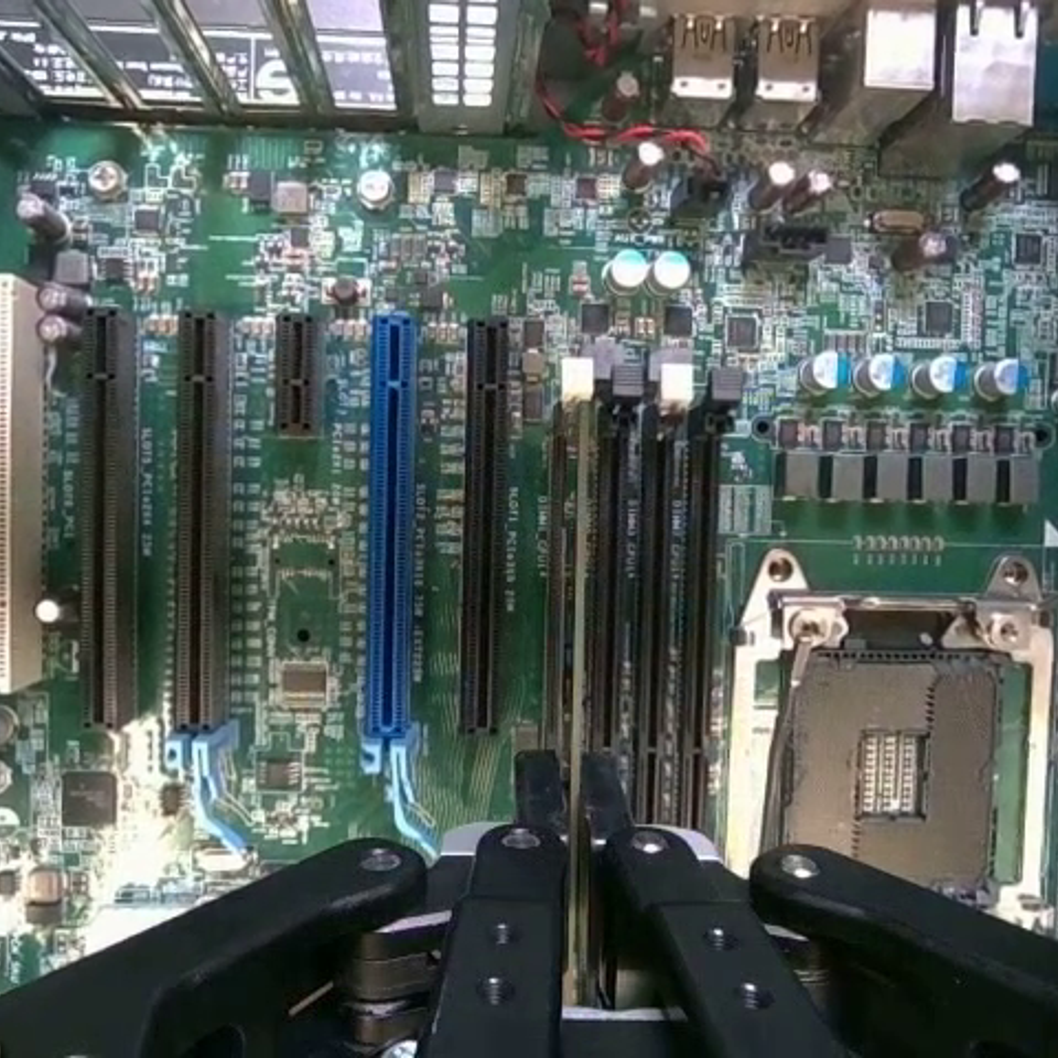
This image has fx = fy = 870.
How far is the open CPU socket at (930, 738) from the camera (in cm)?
20.9
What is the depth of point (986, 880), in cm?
20.1
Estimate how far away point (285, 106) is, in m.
0.184
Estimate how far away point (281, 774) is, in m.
0.193
